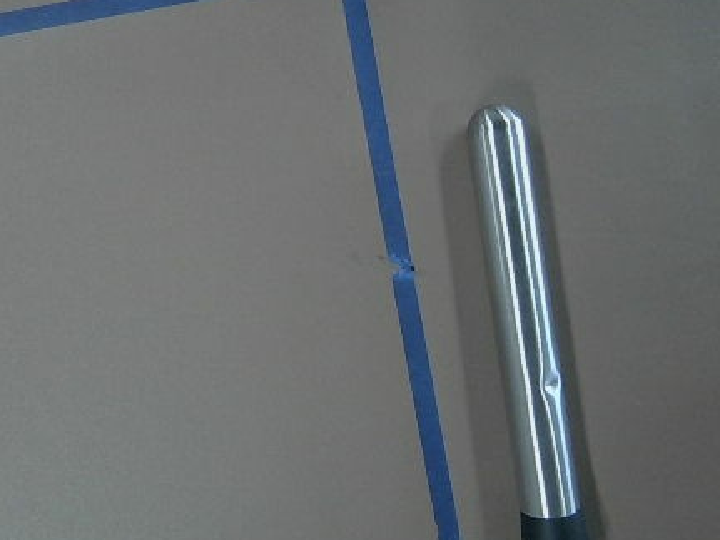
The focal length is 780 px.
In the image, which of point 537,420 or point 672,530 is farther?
point 672,530

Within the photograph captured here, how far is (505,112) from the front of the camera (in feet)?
1.102

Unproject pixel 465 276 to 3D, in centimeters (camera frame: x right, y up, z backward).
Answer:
(4.7, -0.3, -35.2)

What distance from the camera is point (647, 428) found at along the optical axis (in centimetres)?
36.4

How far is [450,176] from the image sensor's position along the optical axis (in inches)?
13.72

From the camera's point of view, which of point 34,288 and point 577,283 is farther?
point 577,283

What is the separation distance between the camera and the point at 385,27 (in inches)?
13.43

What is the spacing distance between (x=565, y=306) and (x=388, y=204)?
0.300 ft

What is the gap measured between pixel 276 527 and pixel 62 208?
172 millimetres

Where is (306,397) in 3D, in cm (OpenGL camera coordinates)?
(-2.4, -5.7, -35.0)

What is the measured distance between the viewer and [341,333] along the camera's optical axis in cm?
34.9

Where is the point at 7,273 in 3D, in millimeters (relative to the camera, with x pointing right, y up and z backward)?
(-156, -2, -334)

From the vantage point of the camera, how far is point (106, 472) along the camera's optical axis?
1.130 ft

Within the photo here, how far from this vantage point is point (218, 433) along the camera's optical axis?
34.8 centimetres

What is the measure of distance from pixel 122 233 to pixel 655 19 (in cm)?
25.4

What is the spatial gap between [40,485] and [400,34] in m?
0.257

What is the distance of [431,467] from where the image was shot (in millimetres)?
357

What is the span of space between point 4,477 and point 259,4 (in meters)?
0.240

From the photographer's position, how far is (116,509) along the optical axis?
34.6 centimetres

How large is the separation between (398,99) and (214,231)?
0.329ft
